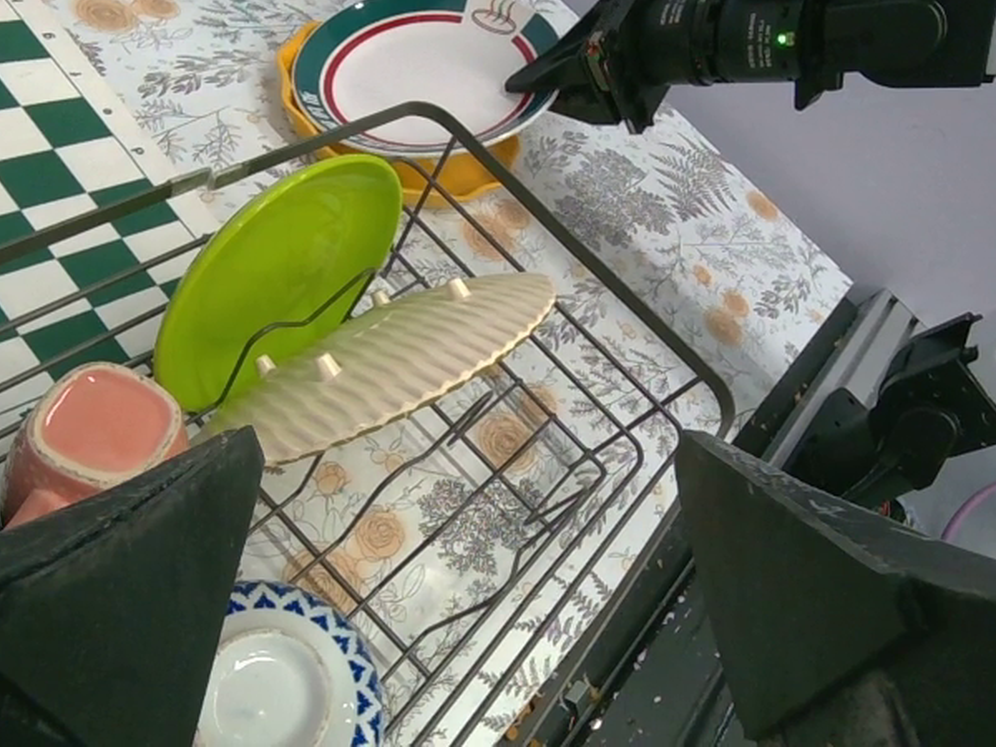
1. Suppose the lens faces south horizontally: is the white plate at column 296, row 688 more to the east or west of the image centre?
east
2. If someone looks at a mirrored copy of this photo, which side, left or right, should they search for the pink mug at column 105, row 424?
right
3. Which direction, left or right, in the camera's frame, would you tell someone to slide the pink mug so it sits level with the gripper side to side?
right
